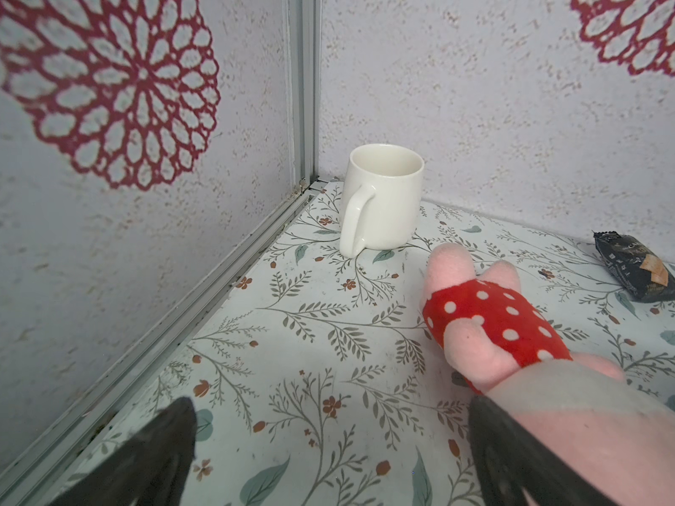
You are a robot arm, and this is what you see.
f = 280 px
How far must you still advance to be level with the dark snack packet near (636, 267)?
Looks like 18.6 cm.
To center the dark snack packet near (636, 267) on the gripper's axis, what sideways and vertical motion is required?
It's 30.1 cm right and 5.5 cm down in the gripper's frame.
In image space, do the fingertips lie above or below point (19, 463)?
The fingertips appear above point (19, 463) in the picture.
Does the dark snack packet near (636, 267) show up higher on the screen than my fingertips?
Yes.
